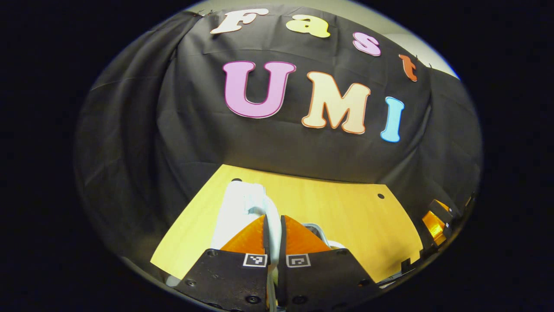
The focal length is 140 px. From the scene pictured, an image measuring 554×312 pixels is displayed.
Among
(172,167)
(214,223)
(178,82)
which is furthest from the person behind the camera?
(172,167)

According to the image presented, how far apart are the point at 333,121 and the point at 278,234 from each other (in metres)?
0.606

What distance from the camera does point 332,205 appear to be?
1.896 ft

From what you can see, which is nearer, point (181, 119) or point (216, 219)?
point (216, 219)

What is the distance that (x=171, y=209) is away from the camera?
0.724 meters

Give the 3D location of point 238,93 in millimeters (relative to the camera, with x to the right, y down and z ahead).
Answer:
(-172, -331, 538)

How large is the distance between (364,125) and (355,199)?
0.435m

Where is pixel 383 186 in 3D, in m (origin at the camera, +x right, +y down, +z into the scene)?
(0.741, 0.215, 0.738)

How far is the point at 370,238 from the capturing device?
381 millimetres

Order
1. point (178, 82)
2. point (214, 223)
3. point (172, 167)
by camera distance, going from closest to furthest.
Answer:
point (214, 223)
point (178, 82)
point (172, 167)

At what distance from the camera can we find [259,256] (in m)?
0.062

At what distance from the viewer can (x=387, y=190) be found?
2.278 feet

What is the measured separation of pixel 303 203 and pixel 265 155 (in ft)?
1.099

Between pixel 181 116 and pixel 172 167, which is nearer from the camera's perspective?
pixel 181 116

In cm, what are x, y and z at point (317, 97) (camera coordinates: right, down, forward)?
(17.8, -30.2, 52.6)

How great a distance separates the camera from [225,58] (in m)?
0.443

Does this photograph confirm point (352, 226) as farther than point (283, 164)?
No

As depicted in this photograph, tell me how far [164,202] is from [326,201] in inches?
39.61

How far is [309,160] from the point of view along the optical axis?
703mm

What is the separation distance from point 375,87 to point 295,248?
0.785 metres

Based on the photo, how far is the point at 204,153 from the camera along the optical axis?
75.4 cm

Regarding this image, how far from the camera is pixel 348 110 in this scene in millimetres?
546
